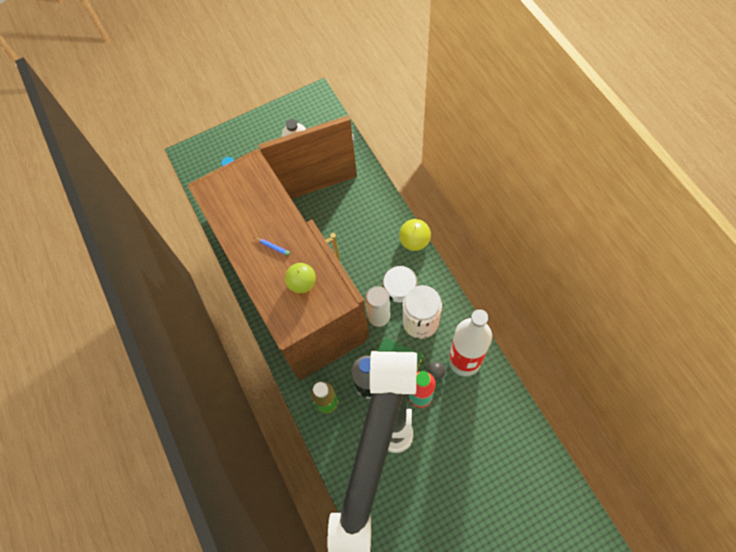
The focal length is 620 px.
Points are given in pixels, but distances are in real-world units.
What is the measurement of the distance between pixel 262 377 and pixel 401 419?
3.890ft

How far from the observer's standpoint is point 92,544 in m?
2.020

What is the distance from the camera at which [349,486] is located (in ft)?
3.097

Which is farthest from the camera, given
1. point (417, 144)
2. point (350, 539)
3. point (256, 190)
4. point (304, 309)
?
point (417, 144)

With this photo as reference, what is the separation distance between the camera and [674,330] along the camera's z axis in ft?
4.698

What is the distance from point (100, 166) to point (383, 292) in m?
0.815

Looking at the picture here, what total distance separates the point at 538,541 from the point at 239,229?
91.4cm

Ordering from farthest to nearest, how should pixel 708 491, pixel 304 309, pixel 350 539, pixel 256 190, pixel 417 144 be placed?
pixel 417 144 → pixel 708 491 → pixel 256 190 → pixel 304 309 → pixel 350 539

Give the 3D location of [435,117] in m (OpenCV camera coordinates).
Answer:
(0.236, -0.553, 2.174)

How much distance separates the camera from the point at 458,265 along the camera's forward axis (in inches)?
92.56

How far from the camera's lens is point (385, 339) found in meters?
1.465

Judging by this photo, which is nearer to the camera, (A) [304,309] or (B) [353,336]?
(A) [304,309]

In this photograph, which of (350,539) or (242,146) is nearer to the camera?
(350,539)

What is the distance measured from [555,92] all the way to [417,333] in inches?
25.11

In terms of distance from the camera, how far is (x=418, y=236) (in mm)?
1527

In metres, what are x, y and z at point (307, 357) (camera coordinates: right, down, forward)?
(-0.131, 0.177, 1.358)

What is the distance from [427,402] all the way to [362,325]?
0.227 m

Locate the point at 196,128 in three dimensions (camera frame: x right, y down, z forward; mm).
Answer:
(-732, -630, 2662)

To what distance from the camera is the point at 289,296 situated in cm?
128.3

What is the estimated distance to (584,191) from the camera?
59.44 inches

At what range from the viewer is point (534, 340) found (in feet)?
7.286

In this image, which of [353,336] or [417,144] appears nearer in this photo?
[353,336]

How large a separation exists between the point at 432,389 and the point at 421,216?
121.4 centimetres
